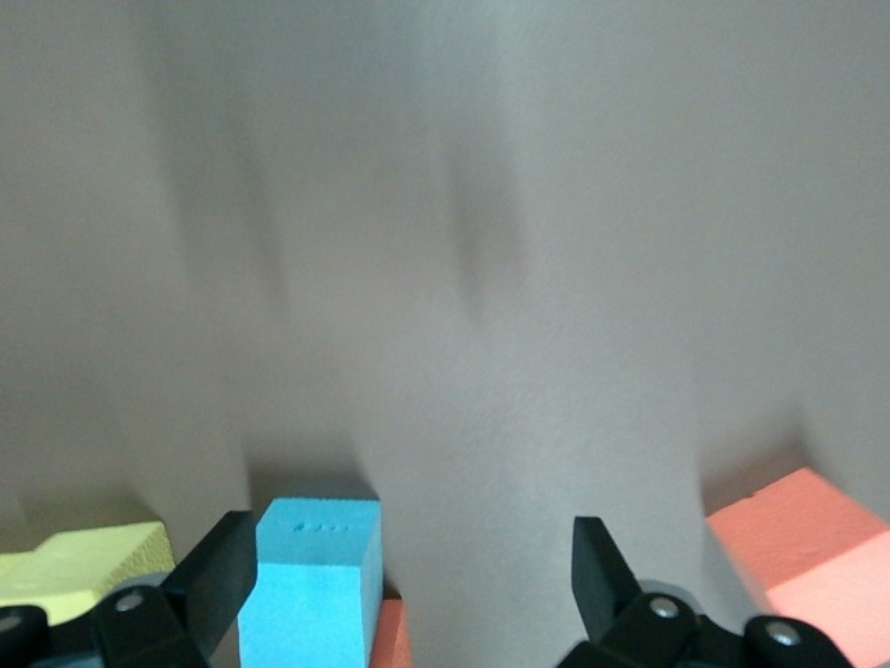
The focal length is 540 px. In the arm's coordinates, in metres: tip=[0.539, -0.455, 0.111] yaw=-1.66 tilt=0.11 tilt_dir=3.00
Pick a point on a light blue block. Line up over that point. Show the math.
Light blue block: at (310, 611)
Going straight down, the gripper lands at: (430, 413)
Error right in the picture ≈ -0.053 m
Error up in the picture ≈ -0.070 m
Picture right, in the arm's axes = (cos(yaw), sin(yaw)) = (cos(-1.66), sin(-1.66)) = (-0.089, -0.996)
Picture up, in the arm's axes = (-sin(yaw), cos(yaw)) = (0.996, -0.089)
Move = error right · picture right + error up · picture up = -0.053 · (-0.089, -0.996) + (-0.070) · (0.996, -0.089) = (-0.065, 0.059) m
Goal = tip + move = (0.539, -0.455) + (-0.065, 0.059) = (0.474, -0.396) m
Length of the move = √((-0.065)² + 0.059²) = 0.088 m
Lined up before the move (within 0.02 m)? 0.088 ≥ 0.02, so no
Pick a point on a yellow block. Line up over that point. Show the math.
Yellow block: at (66, 576)
Going straight down, the gripper lands at: (430, 413)
Error right in the picture ≈ -0.175 m
Error up in the picture ≈ -0.065 m
Picture right, in the arm's axes = (cos(yaw), sin(yaw)) = (cos(-1.66), sin(-1.66)) = (-0.089, -0.996)
Picture up, in the arm's axes = (-sin(yaw), cos(yaw)) = (0.996, -0.089)
Move = error right · picture right + error up · picture up = -0.175 · (-0.089, -0.996) + (-0.065) · (0.996, -0.089) = (-0.049, 0.180) m
Goal = tip + move = (0.539, -0.455) + (-0.049, 0.180) = (0.490, -0.275) m
Length of the move = √((-0.049)² + 0.180²) = 0.187 m
Lined up before the move (within 0.02 m)? 0.187 ≥ 0.02, so no
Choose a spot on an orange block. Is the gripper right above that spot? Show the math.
Orange block: at (808, 550)
Going straight down, the gripper lands at: (430, 413)
Error right in the picture ≈ 0.171 m
Error up in the picture ≈ -0.050 m
Picture right, in the arm's axes = (cos(yaw), sin(yaw)) = (cos(-1.66), sin(-1.66)) = (-0.089, -0.996)
Picture up, in the arm's axes = (-sin(yaw), cos(yaw)) = (0.996, -0.089)
Move = error right · picture right + error up · picture up = 0.171 · (-0.089, -0.996) + (-0.050) · (0.996, -0.089) = (-0.065, -0.166) m
Goal = tip + move = (0.539, -0.455) + (-0.065, -0.166) = (0.474, -0.621) m
Length of the move = √((-0.065)² + (-0.166)²) = 0.178 m
Lined up (within 0.02 m)? 0.178 ≥ 0.02, so no
